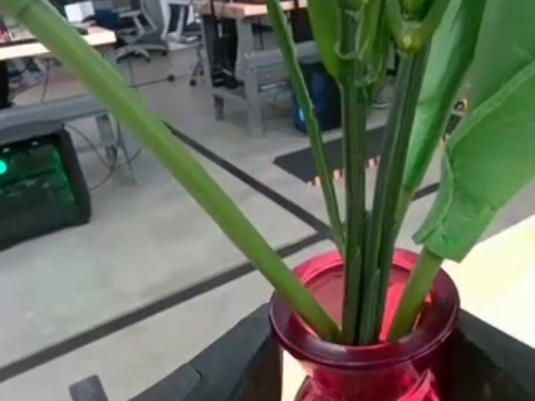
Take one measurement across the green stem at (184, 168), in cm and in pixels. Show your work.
Physical span: about 7.3 cm
Opposite edges: (27, 3), (337, 329)
Apparent span = sqrt((337 - 27)^2 + (329 - 3)^2) = 450 px
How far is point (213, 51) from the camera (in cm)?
340.6
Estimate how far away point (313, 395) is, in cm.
10.5
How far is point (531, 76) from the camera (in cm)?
7.0
